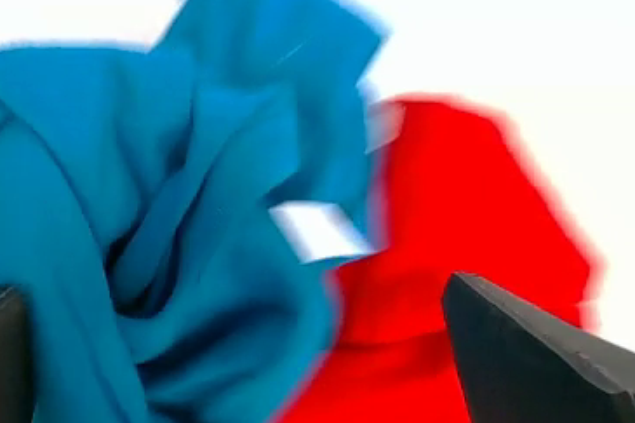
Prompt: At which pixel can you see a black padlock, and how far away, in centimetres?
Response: not in this picture

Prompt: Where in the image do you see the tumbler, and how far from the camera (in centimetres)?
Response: not in the image

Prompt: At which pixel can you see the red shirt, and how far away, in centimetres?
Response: x=409, y=362, 29 centimetres

